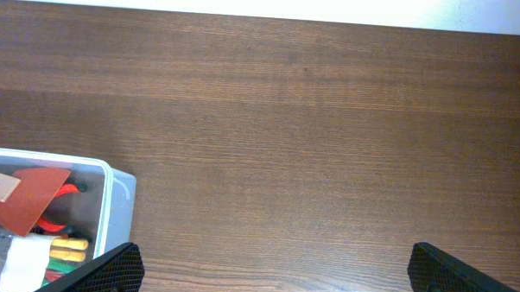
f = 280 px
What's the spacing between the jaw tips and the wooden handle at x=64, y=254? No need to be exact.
39 cm
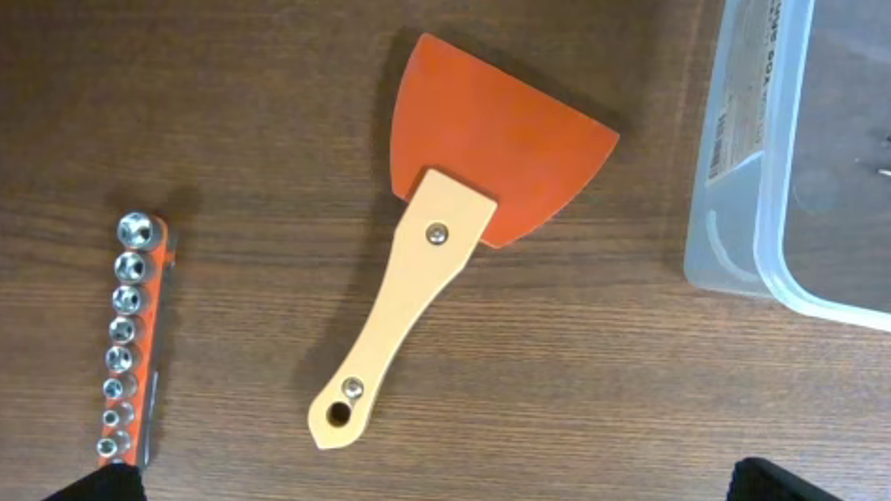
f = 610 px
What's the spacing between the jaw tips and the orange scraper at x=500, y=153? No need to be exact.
20 cm
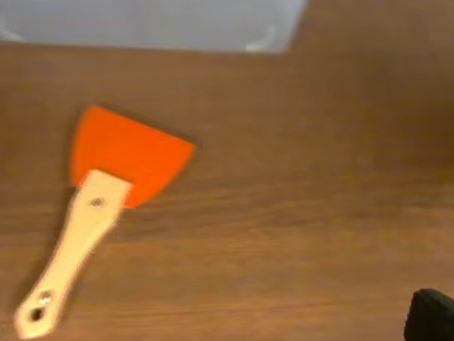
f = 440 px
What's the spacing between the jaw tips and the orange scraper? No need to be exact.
27 cm
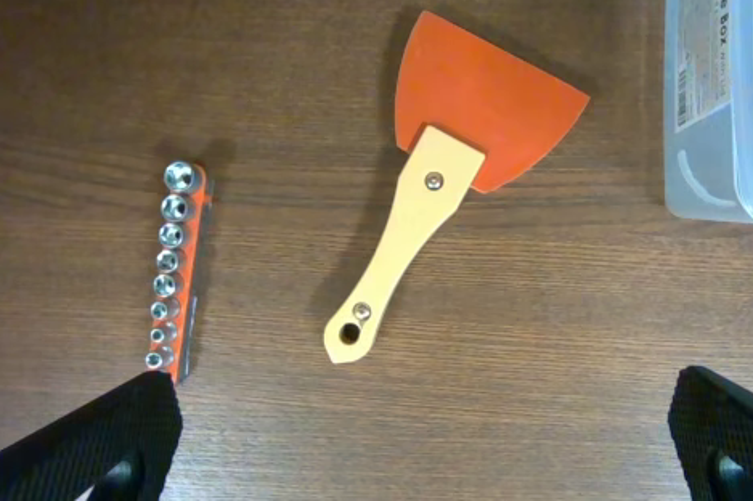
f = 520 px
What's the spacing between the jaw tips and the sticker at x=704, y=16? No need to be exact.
21 cm
